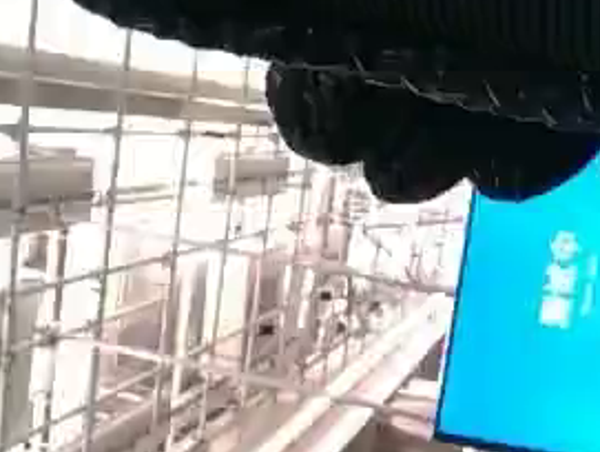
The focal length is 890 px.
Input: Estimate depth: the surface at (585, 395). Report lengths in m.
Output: 1.327 meters.
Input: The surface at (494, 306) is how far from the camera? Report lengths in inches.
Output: 54.7 inches.
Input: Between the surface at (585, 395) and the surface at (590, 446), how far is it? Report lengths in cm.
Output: 7.8 centimeters.
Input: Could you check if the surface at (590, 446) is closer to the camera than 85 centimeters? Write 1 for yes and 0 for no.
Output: 0
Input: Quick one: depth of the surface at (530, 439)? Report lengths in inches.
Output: 52.8 inches.
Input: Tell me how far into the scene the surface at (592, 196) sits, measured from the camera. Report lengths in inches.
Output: 53.9 inches.
